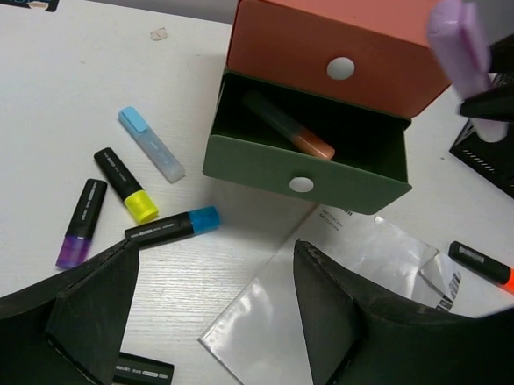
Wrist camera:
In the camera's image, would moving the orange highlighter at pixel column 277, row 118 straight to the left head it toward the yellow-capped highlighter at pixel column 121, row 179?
yes

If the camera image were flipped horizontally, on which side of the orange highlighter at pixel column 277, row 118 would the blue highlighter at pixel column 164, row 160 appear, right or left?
right

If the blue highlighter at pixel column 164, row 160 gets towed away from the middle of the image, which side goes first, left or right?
left

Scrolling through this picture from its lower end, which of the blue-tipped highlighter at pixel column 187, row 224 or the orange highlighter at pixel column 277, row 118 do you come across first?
the blue-tipped highlighter

